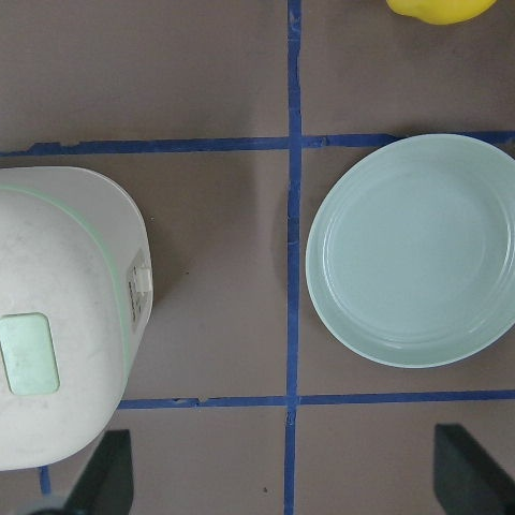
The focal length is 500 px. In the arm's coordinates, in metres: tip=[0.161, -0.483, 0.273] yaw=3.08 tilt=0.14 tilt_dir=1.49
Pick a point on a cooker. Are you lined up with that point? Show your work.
Cooker: at (15, 279)
Spot straight below the gripper: (258, 252)
Error right in the image ≈ -0.122 m
Error up in the image ≈ 0.030 m, after correcting for the viewing angle (in raw pixels, the point is below the landing spot)
Image right, in the arm's axes = (cos(yaw), sin(yaw)) = (cos(3.08), sin(3.08)) = (-0.998, 0.062)
Image up, in the arm's axes = (-sin(yaw), cos(yaw)) = (-0.062, -0.998)
Move = error right × image right + error up × image up = -0.122 × (-0.998, 0.062) + 0.030 × (-0.062, -0.998) = (0.120, -0.038) m
Target = tip + move = (0.161, -0.483) + (0.120, -0.038) = (0.281, -0.521) m
Length of the move = √(0.120² + (-0.038)²) = 0.126 m
Lined up (within 0.02 m)? 0.126 ≥ 0.02, so no
